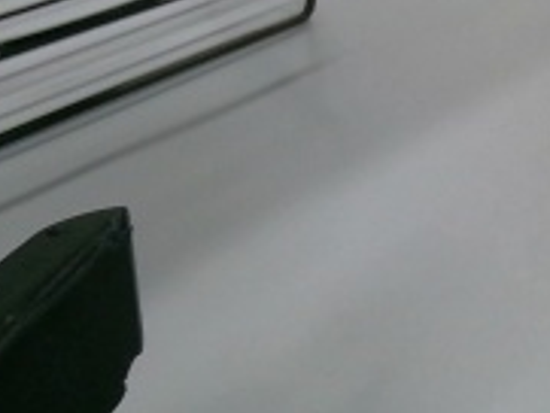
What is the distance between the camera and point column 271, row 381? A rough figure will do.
18 centimetres

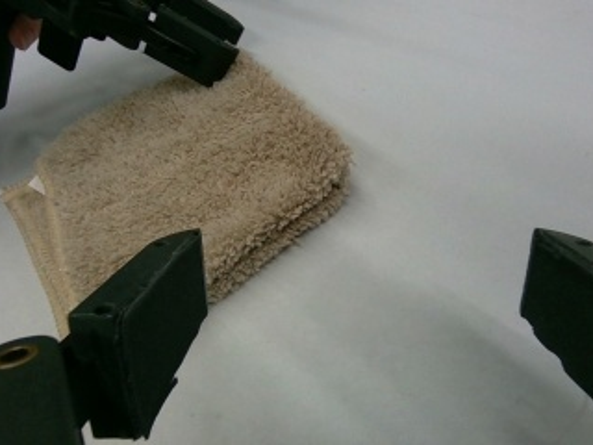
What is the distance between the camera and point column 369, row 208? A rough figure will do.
16 centimetres

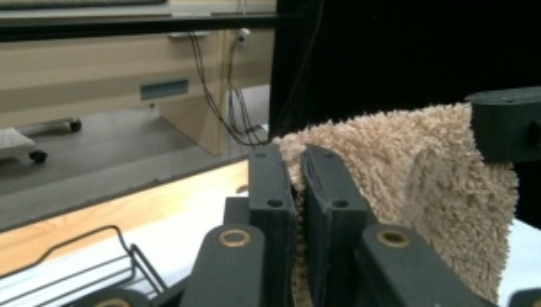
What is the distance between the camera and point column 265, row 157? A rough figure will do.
10 centimetres

